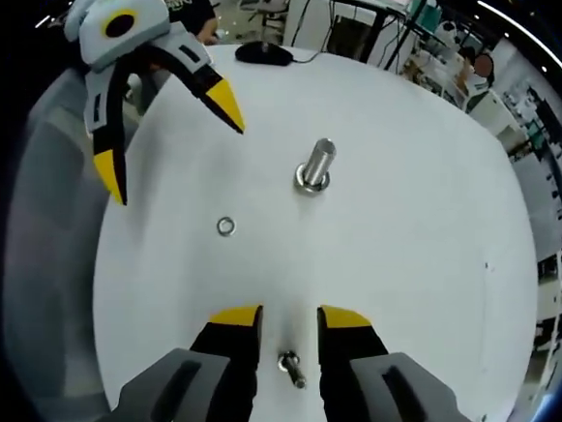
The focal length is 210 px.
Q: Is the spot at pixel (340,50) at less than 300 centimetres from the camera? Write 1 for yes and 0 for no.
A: 1
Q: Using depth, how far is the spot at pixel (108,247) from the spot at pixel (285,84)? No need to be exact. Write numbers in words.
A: Thirty-four centimetres.
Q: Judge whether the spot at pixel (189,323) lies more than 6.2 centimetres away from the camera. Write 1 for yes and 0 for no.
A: 1
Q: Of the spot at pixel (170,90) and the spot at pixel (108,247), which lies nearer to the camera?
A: The spot at pixel (108,247).
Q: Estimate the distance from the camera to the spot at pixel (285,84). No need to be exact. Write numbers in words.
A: Twenty-nine centimetres.
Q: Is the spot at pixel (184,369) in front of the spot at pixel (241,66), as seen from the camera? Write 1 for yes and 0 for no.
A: 1
